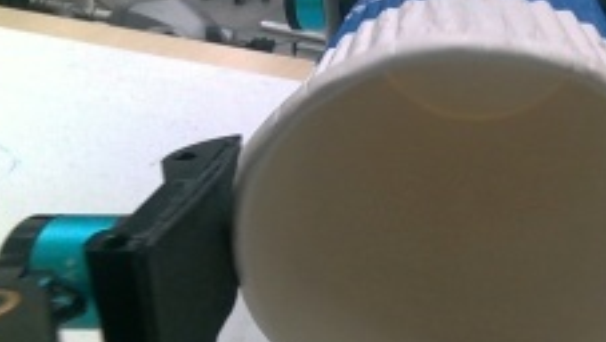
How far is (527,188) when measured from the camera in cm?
7.9

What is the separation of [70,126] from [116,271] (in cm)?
35.0

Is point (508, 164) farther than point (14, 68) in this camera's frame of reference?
No

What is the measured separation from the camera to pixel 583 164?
0.246ft

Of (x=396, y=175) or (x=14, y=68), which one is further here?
(x=14, y=68)

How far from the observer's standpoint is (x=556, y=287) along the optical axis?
0.082 metres

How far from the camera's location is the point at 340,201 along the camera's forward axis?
8.7 cm

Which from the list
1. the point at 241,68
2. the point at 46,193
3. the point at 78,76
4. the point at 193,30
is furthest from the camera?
the point at 193,30

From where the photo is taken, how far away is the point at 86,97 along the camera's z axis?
441mm

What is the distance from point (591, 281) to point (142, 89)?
0.422 meters

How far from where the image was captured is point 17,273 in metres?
0.081

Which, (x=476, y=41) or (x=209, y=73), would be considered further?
(x=209, y=73)

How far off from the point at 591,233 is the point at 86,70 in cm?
46.8

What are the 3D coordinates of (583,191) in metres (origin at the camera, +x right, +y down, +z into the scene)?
(0.039, 0.003, 0.077)

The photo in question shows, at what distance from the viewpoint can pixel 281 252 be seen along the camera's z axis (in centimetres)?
9.0

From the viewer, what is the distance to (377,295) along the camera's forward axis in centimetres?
9.0

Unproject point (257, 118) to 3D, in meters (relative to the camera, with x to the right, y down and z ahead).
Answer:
(-0.031, -0.038, 0.437)

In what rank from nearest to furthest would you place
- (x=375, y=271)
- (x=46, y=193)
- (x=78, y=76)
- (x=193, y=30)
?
(x=375, y=271) → (x=46, y=193) → (x=78, y=76) → (x=193, y=30)

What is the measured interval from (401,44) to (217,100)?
0.396 metres

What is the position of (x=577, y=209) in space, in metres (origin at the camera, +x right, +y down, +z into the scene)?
(0.039, 0.006, 0.078)

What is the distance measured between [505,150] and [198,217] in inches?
1.75

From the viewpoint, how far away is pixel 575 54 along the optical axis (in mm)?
67
